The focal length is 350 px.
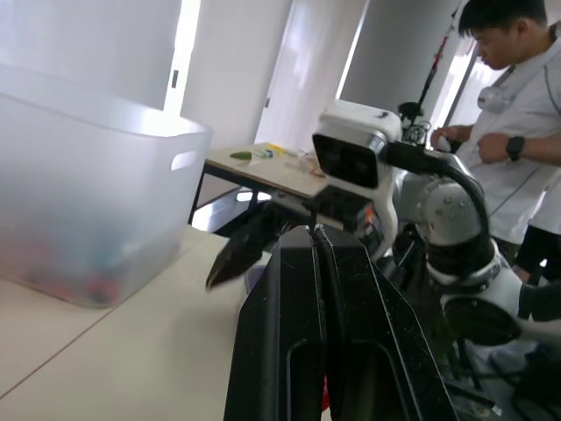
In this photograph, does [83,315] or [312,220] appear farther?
[83,315]

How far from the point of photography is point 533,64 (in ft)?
3.132

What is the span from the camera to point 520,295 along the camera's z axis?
32.6cm

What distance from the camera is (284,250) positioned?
7.5 centimetres

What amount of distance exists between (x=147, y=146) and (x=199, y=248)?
1.007ft

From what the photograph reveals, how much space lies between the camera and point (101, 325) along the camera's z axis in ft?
1.304

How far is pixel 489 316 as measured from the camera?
32.4 centimetres

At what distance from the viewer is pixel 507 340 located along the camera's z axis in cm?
32.8

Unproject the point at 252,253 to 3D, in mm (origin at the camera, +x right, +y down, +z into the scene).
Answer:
(-18, 27, 220)

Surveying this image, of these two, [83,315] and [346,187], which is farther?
[83,315]

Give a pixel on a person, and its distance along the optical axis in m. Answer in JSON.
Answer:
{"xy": [517, 105], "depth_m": 0.965}

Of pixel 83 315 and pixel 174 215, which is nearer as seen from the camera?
pixel 83 315

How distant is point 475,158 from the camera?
1.002 metres

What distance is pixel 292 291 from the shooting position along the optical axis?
0.207 ft

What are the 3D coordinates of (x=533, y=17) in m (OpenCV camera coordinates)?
(0.688, -0.529, 0.929)

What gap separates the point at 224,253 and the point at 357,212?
0.087 metres

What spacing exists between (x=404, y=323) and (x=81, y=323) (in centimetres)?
42.9

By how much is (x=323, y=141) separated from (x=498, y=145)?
95.1 cm
